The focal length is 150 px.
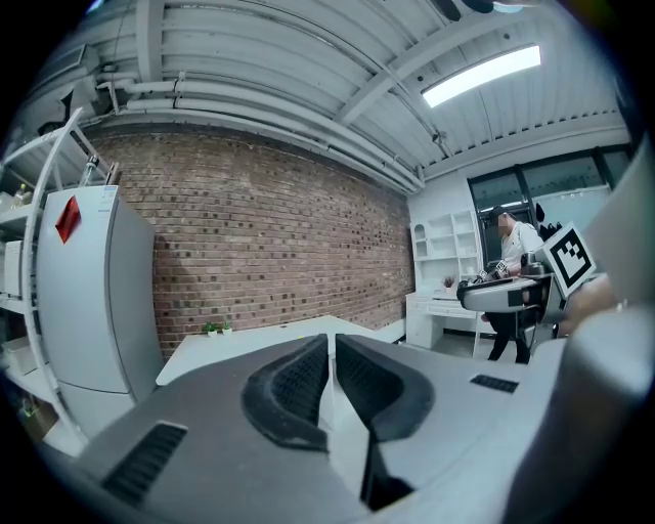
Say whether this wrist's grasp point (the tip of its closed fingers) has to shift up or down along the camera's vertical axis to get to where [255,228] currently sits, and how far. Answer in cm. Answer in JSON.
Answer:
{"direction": "up", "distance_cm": 32.1}

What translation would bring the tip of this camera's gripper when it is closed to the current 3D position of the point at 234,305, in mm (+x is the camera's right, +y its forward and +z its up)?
(-692, 907, -265)

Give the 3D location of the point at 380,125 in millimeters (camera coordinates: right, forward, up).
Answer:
(638, 1462, 1675)

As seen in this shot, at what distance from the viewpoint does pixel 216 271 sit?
37.95 inches

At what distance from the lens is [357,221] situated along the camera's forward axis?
70.95 inches

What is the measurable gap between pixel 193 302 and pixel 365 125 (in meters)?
2.459

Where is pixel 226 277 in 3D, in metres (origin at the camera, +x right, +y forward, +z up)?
(-0.733, 1.001, -0.112)

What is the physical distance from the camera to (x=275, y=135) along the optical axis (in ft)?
4.046

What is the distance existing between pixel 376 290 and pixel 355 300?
37.5 centimetres

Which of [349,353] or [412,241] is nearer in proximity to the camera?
[349,353]

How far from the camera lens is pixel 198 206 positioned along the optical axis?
2.945ft

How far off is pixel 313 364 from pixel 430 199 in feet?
10.228

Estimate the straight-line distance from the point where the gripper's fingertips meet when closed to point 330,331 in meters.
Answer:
1.031

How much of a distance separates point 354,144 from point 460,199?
74.64 inches

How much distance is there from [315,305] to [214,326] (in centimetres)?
84.9

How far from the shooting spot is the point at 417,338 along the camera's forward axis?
1945mm

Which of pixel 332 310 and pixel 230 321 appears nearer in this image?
pixel 230 321

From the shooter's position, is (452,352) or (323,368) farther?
(452,352)

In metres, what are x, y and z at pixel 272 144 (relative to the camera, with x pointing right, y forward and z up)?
(-0.539, 1.250, 1.154)

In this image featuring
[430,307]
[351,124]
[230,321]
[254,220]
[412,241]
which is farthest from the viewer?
[412,241]

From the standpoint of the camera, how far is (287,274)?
1270mm

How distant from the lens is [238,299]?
3.404ft

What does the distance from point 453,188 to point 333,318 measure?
8.955 ft

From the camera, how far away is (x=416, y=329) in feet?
6.444

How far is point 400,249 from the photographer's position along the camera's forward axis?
91.75 inches

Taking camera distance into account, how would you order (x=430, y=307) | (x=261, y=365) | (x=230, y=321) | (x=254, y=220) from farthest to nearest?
1. (x=430, y=307)
2. (x=254, y=220)
3. (x=230, y=321)
4. (x=261, y=365)

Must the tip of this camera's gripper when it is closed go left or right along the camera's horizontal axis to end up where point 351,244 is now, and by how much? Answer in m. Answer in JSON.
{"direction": "right", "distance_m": 0.259}
